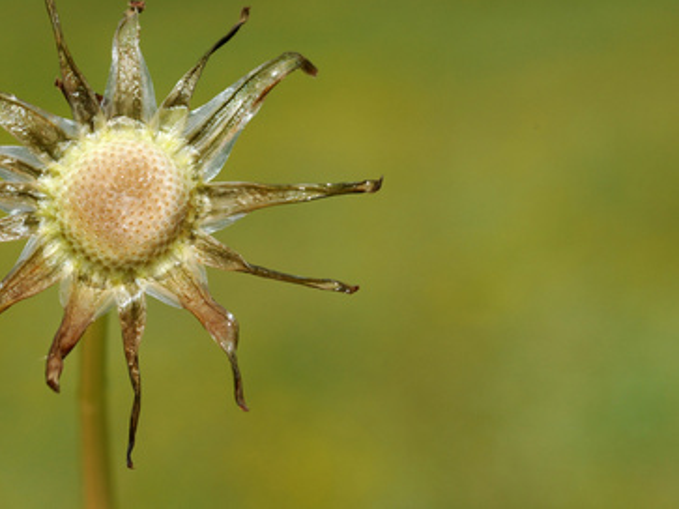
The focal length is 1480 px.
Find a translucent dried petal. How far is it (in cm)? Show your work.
Position in the image: (268, 197)
Endpoints: (202, 203), (380, 182)
Size in the image = √((380 − 202)² + (203 − 182)²) = 179 px
Actual size ≈ 1.3 cm
Distance from the camera = focal length × actual size / size in the image = 1480 × 1.3 / 179 = 10.7 cm
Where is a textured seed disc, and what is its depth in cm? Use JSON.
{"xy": [122, 203], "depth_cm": 10.5}
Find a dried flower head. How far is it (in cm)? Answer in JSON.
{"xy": [118, 195], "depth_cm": 10.5}
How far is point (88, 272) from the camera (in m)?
0.106
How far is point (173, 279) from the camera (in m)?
0.106
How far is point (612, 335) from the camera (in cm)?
13.4
